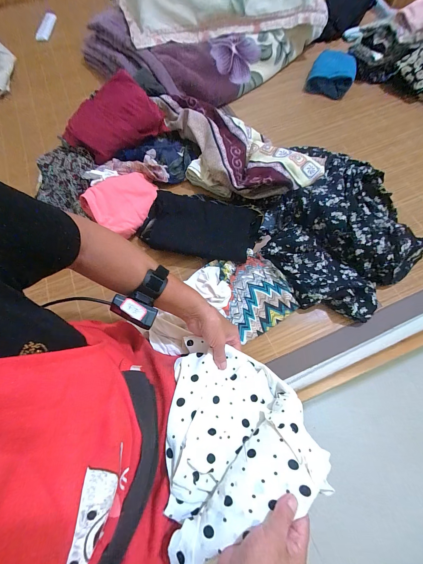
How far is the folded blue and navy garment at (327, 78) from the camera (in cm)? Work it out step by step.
Edges: (340, 50), (326, 97)
Real size ≈ 17.6 cm
Apparent size = sqrt((340 - 326)^2 + (97 - 50)^2) = 49 px
Focal length ≈ 230 px
Depth = focal length * real size / apparent size = 230 * 17.6 / 49 = 82.6 cm
